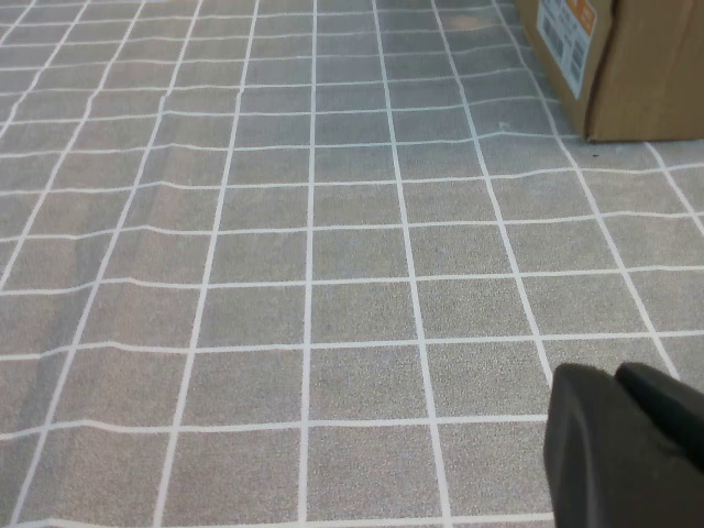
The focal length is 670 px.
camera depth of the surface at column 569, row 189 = 0.356 m
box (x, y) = column 633, row 66
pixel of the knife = knife not visible
